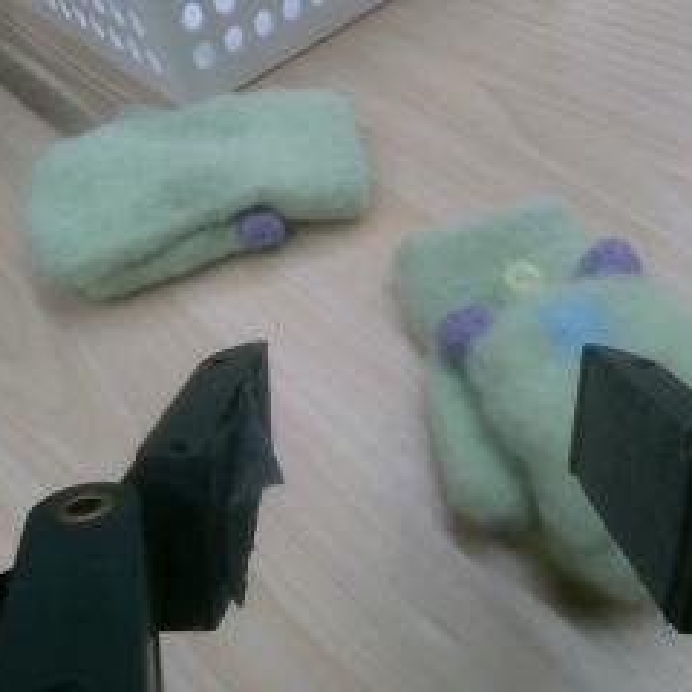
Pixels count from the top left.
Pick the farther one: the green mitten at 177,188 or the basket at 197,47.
The basket is deeper.
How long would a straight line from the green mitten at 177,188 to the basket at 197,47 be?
approx 7.7 cm
